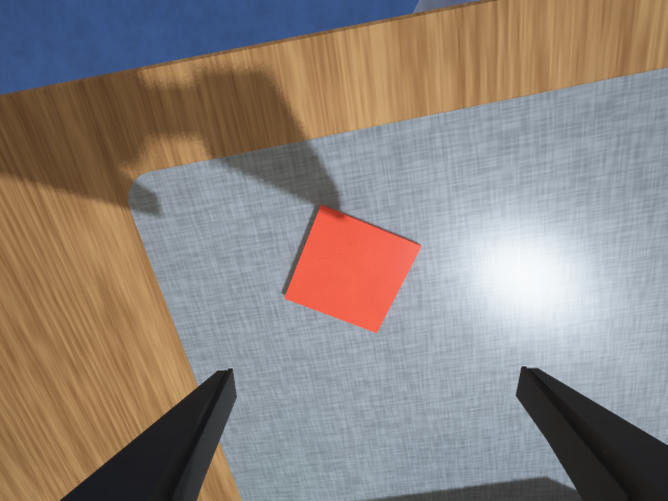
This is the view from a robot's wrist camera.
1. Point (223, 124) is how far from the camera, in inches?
6.1 inches or so.
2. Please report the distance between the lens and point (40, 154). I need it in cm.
16.3 centimetres.
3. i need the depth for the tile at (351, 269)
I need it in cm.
Estimated at 17.3 centimetres.
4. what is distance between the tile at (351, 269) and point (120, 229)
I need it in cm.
My estimate is 12.7 centimetres.
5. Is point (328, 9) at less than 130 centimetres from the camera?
yep
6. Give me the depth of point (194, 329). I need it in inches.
I'd estimate 7.6 inches.
